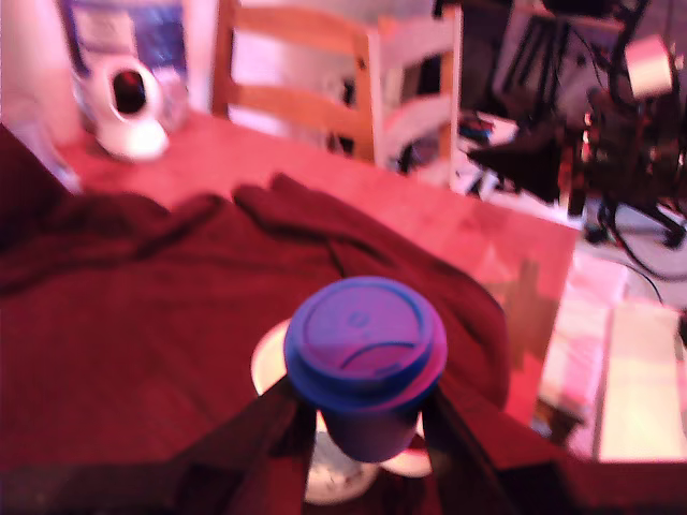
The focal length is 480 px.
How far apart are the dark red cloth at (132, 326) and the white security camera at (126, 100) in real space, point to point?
34 centimeters
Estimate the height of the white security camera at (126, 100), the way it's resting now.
11 centimeters
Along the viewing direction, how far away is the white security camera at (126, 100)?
59 centimeters
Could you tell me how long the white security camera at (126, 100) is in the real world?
13 centimeters
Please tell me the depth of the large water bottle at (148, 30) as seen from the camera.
63 centimeters
